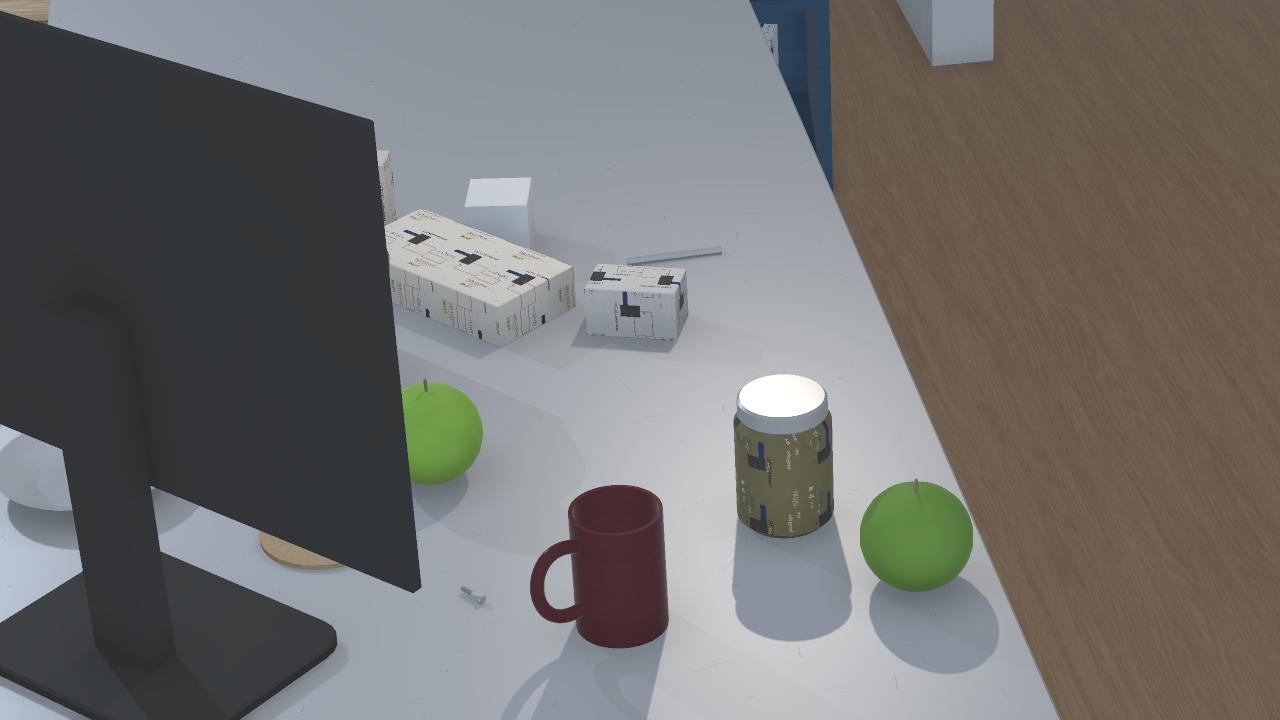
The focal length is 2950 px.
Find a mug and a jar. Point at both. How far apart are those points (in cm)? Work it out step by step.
Mug: pixel (611, 568), depth: about 201.7 cm
Jar: pixel (783, 456), depth: about 212.1 cm
Gap across the image: about 14.3 cm
Depth gap = 212.1 - 201.7 = 10.4 cm
Straight-line distance = sqrt(gap across the image^2 + depth gap^2) = sqrt(14.3^2 + 10.4^2) = 17.7 cm
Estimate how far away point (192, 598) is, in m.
2.113
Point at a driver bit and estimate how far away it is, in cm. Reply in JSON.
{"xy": [674, 255], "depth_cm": 255.7}
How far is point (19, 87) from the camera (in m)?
1.890
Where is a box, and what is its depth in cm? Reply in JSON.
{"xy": [474, 278], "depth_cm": 246.3}
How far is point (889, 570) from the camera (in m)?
2.062
